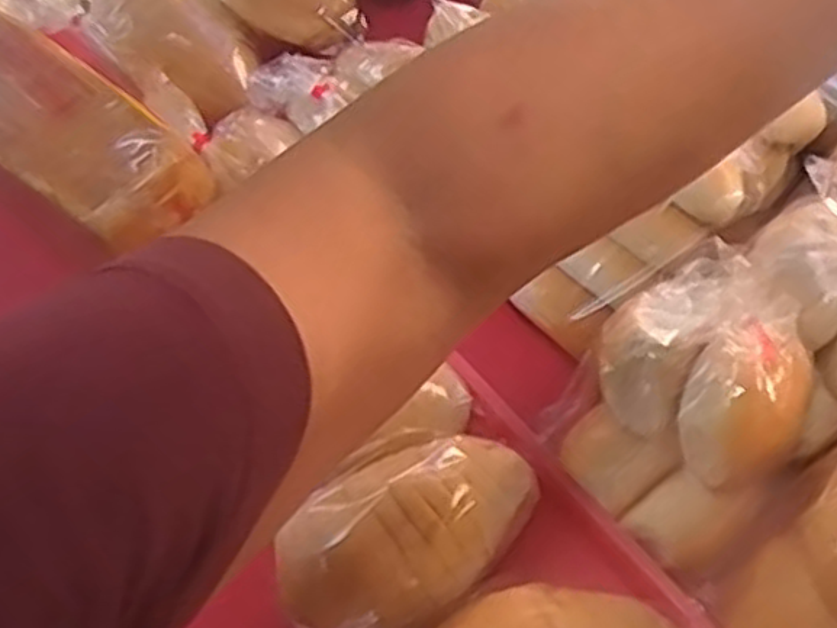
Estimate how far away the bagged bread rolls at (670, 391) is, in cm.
48.0
